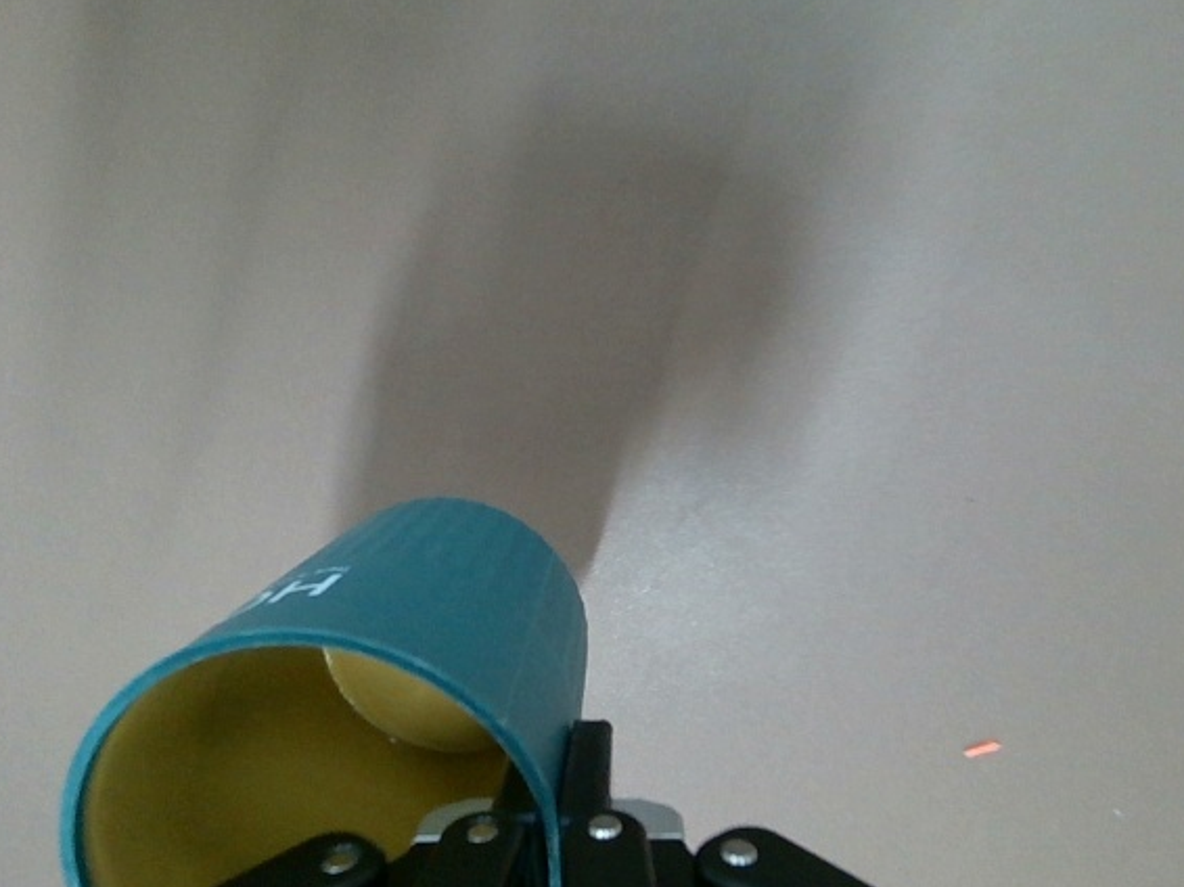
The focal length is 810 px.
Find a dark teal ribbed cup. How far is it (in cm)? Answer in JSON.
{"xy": [231, 749], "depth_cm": 17.0}
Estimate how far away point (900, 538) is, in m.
0.253
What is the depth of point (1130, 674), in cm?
25.7
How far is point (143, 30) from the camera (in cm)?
23.4
